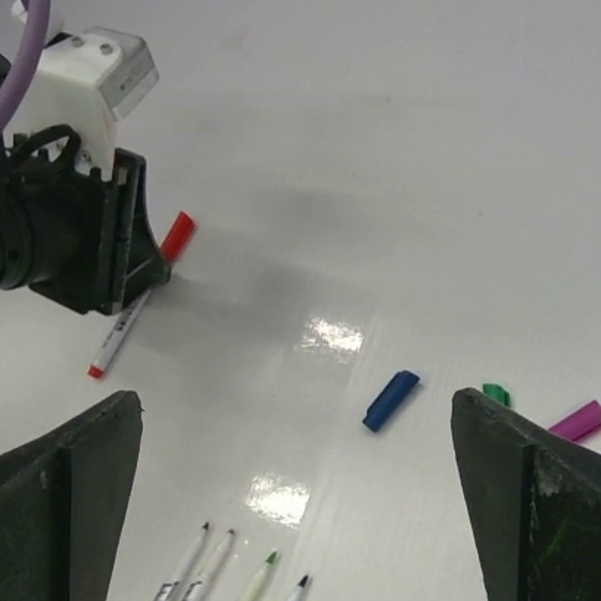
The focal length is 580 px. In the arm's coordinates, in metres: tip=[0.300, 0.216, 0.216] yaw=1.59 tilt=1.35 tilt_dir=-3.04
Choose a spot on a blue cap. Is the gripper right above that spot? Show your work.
Blue cap: pixel (394, 401)
Where the gripper would land: (416, 516)
Error right in the image ≈ -0.006 m
Error up in the image ≈ 0.064 m
Image right, in the arm's axes = (cos(yaw), sin(yaw)) = (cos(1.59), sin(1.59)) = (-0.019, 1.000)
Image up, in the arm's axes = (-sin(yaw), cos(yaw)) = (-1.000, -0.019)
Move = error right × image right + error up × image up = -0.006 × (-0.019, 1.000) + 0.064 × (-1.000, -0.019) = (-0.064, -0.007) m
New position = tip + move = (0.300, 0.216) + (-0.064, -0.007) = (0.236, 0.209) m
Distance to move = √((-0.064)² + (-0.007)²) = 0.064 m
Lined up (within 0.02 m)? 0.064 ≥ 0.02, so no
